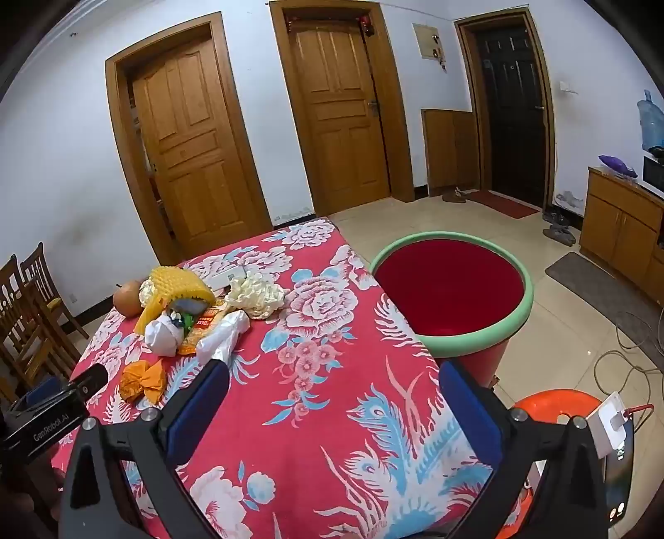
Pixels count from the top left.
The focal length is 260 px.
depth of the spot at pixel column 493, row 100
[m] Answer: It's about 1.687 m away.
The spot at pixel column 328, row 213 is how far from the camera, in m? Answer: Depth: 2.273 m.
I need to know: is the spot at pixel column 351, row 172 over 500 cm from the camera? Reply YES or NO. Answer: NO.
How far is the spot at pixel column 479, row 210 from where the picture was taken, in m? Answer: Maybe 1.852 m.
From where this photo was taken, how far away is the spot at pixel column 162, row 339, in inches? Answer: That's 9.3 in.
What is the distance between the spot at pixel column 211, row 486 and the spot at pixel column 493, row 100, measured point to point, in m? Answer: Looks like 3.146 m.
